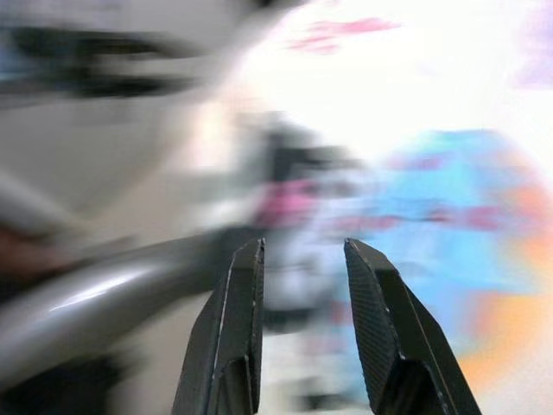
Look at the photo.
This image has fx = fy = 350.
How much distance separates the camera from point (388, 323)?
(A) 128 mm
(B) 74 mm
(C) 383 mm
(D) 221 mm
B

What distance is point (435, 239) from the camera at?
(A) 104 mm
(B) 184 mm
B

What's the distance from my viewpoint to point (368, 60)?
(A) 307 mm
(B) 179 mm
A

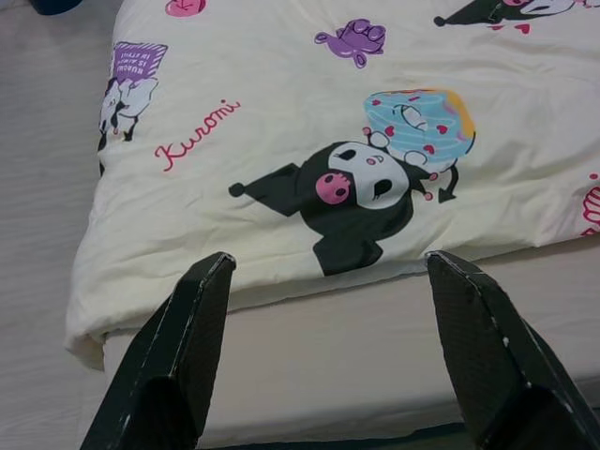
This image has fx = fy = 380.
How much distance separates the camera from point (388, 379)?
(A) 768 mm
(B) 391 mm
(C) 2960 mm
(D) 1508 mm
B

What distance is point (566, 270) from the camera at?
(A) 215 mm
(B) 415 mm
B

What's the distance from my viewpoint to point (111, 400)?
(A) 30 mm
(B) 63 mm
B

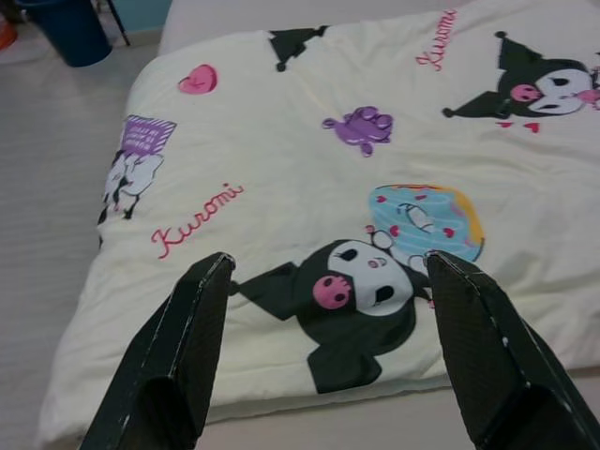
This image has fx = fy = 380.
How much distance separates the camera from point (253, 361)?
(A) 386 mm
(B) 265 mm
A

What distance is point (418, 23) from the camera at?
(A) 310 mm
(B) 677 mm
B

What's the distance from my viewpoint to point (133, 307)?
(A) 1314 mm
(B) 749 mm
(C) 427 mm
C

